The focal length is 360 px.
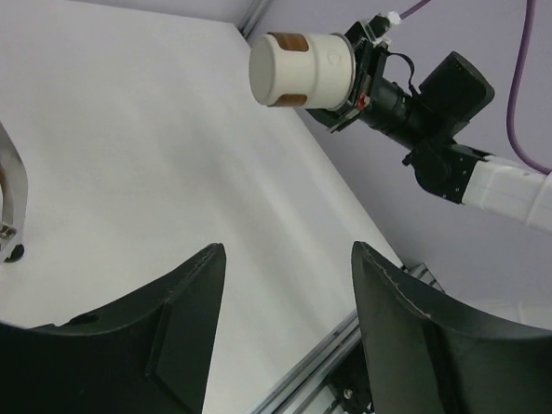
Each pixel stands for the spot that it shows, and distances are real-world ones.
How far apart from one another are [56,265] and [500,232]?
0.734 meters

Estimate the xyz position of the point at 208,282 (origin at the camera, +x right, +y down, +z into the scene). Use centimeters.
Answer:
(-2.2, 2.5, 12.1)

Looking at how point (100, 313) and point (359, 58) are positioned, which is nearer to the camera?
point (100, 313)

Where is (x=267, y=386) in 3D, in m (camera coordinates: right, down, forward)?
(-0.011, 0.229, 0.463)

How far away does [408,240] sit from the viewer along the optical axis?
816mm

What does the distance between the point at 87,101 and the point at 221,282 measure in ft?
1.676

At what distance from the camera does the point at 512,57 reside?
1.970ft

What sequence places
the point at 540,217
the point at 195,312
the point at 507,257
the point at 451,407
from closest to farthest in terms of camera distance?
the point at 451,407 → the point at 195,312 → the point at 540,217 → the point at 507,257

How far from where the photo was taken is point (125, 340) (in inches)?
2.44

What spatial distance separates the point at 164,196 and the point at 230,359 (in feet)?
0.792

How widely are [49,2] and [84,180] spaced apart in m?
0.355

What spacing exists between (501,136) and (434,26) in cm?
23.8

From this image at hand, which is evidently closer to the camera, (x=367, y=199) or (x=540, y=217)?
(x=540, y=217)

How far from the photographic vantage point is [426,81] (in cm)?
41.7

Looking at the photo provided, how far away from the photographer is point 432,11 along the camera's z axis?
2.158 ft

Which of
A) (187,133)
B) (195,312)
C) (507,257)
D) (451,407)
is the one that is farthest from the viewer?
(507,257)

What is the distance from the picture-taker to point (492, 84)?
2.066ft

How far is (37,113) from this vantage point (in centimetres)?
48.7

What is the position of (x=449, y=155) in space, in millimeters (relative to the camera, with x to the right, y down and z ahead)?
(195, -57, 401)

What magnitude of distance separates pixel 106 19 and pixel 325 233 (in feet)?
1.829

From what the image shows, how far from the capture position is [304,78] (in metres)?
0.353

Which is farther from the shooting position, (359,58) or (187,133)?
(187,133)

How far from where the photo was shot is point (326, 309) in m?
0.582
